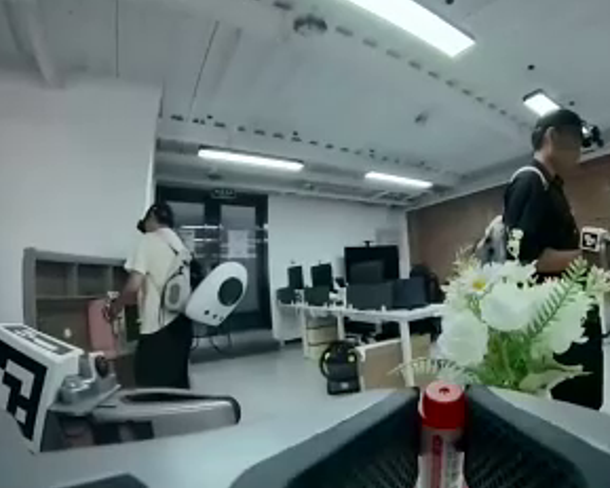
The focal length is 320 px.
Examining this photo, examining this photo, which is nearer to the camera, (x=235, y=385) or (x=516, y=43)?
(x=516, y=43)

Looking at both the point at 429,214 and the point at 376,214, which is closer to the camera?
the point at 429,214

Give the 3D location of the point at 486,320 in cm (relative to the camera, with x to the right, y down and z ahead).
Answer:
(12.5, 5.7, 19.9)

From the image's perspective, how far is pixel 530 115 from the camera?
9.534 ft

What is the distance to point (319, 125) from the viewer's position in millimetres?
3758

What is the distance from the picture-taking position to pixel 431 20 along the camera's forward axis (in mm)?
1465

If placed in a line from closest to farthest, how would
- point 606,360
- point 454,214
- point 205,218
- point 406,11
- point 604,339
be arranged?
point 406,11 → point 606,360 → point 604,339 → point 454,214 → point 205,218

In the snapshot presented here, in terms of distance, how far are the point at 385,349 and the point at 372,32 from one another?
8.204ft

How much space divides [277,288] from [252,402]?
2.702m

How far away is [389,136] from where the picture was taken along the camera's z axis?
12.743 feet

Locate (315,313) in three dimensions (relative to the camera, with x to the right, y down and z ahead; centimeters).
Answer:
(11.8, 93.8, 442.4)

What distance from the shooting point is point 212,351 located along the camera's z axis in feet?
16.946

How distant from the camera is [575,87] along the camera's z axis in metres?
2.206

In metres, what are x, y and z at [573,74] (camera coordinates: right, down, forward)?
(2.377, -1.671, 2.045)

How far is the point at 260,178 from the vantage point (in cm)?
517.7

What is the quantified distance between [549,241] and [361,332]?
3276mm

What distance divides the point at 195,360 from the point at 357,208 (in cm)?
361.5

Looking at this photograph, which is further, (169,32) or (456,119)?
(456,119)

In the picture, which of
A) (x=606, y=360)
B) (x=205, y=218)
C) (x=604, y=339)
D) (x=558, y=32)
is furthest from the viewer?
(x=205, y=218)

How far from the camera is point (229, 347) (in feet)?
17.281

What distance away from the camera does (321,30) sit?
170.1cm

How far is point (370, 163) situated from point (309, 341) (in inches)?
105.81

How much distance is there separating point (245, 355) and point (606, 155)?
596.3 cm
